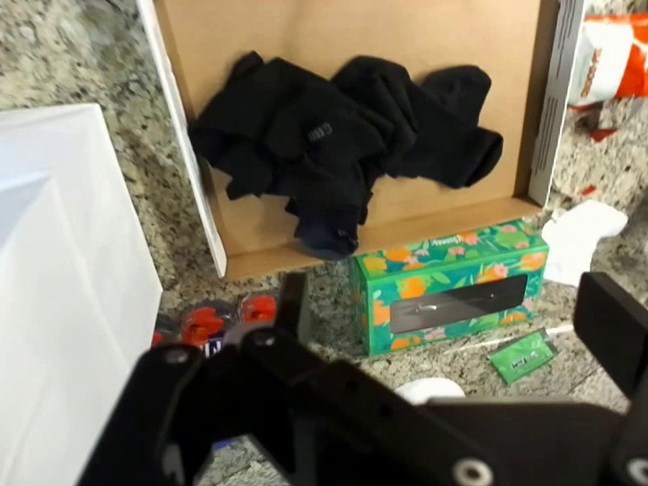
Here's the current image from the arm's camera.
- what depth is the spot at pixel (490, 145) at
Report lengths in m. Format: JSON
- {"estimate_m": 0.548}
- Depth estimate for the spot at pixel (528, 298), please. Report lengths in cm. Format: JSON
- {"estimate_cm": 60.3}
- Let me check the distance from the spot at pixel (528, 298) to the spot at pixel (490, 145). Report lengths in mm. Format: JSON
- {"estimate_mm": 199}
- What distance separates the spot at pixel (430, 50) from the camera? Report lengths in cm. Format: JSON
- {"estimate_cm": 49.4}
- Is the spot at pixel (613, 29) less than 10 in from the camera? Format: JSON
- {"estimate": false}
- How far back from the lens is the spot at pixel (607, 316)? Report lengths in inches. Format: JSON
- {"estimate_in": 5.3}
